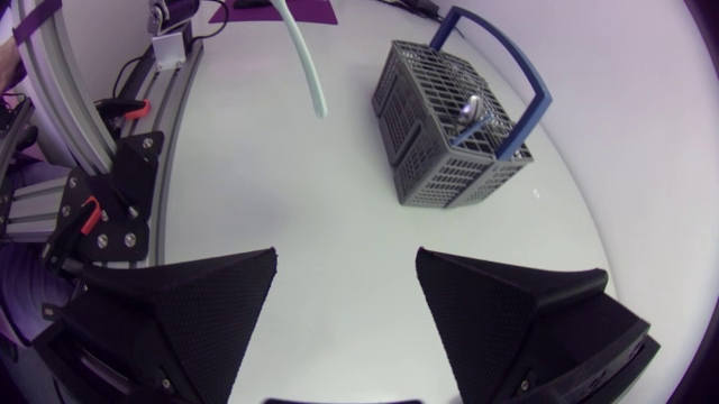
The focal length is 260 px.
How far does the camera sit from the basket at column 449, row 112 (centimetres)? Somewhere near 26.3 centimetres.
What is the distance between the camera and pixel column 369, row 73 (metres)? Looks like 0.469 metres.
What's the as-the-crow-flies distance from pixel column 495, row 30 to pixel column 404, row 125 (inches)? ~6.6 inches
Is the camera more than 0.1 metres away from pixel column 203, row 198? Yes.
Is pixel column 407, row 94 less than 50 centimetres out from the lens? Yes.
